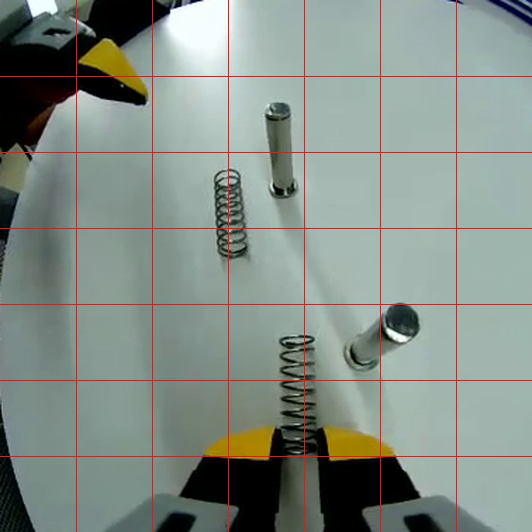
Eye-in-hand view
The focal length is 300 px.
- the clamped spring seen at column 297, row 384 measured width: 0.6 inches
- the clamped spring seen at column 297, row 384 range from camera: 5.0 inches
